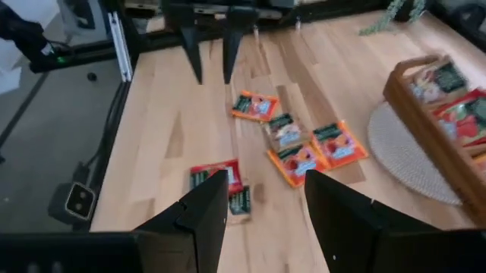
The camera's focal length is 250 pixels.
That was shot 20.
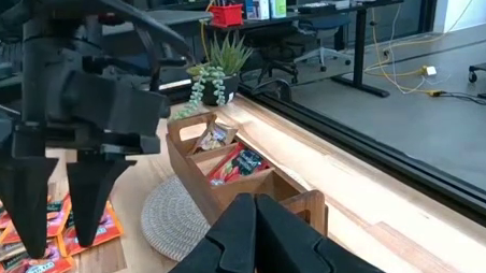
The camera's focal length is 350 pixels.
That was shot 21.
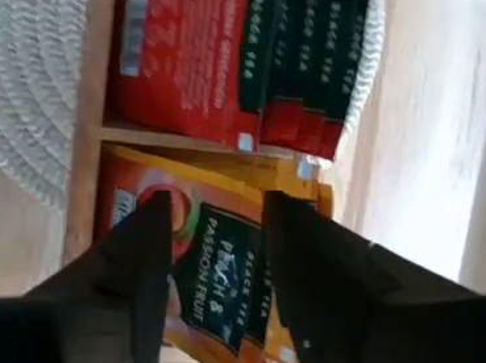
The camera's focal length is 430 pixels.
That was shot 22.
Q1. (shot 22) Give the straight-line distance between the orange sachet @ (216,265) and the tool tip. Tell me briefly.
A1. Looks like 0.037 metres.

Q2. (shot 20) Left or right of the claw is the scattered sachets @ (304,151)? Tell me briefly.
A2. right

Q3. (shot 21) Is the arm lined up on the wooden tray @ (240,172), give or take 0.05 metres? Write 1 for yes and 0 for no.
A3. 0

